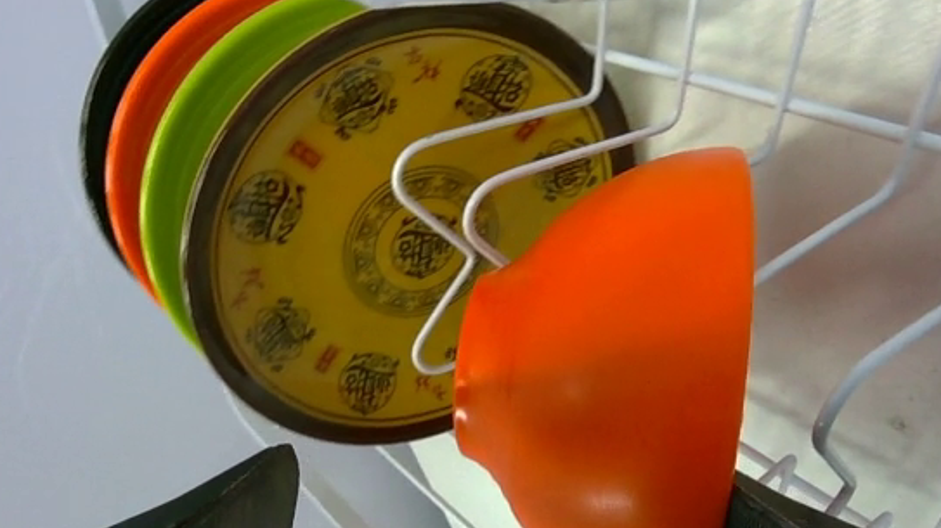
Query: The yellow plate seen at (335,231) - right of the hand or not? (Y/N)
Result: N
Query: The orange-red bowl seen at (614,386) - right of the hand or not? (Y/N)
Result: Y
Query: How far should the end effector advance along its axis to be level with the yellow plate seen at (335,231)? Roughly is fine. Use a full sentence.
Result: The fingertips would draw level with the yellow plate seen at (335,231) after a forward move of 8 cm.
